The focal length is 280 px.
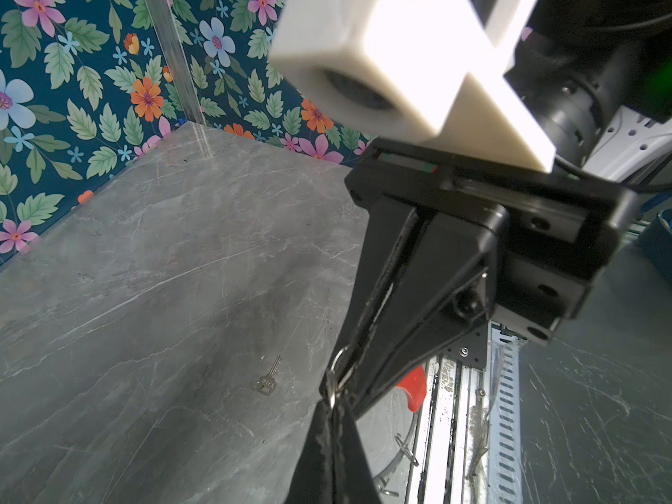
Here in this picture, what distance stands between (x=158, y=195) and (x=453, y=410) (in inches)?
25.48

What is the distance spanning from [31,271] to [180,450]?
15.79 inches

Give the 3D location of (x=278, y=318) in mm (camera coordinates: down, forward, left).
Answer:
(99, 446, 92)

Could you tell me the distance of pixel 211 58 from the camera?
2.214 feet

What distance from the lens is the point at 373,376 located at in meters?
0.101

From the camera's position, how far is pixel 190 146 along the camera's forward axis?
2.258 feet

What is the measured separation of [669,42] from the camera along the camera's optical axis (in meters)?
0.121

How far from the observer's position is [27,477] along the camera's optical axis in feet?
1.045

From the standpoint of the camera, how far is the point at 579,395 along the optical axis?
0.397m

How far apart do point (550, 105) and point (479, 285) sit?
0.257 ft

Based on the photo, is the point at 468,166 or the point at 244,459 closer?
the point at 468,166

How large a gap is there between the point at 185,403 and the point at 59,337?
223 millimetres

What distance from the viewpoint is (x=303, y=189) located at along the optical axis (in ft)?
2.035

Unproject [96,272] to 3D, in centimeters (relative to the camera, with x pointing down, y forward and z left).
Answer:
(3.2, 47.7, 40.8)

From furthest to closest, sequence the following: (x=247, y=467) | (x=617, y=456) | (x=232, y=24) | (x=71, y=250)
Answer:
(x=232, y=24) > (x=71, y=250) > (x=617, y=456) > (x=247, y=467)

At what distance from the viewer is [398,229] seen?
10.9 centimetres

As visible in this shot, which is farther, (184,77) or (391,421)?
(184,77)

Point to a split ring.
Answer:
[334, 387]
